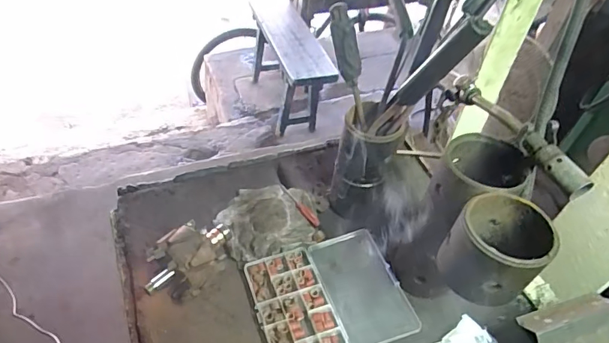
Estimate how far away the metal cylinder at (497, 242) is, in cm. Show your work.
Endpoints: (532, 203), (458, 295)
Actual size ≈ 11.9 cm
Size in the image = √((532 − 458)² + (295 − 203)²) = 118 px
Focal length ≈ 450 px
Distance = focal length × actual size / size in the image = 450 × 11.9 / 118 = 45.4 cm
